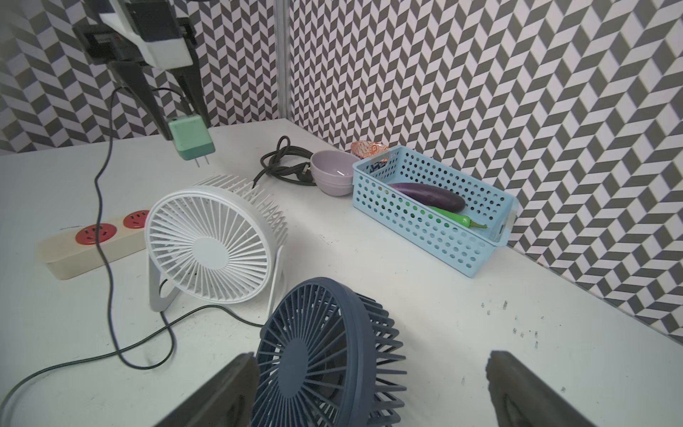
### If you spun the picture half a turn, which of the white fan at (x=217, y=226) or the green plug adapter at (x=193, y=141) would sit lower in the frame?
The green plug adapter

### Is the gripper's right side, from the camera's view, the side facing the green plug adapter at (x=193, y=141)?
No

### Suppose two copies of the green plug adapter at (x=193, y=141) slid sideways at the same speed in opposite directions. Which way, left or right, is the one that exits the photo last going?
Right

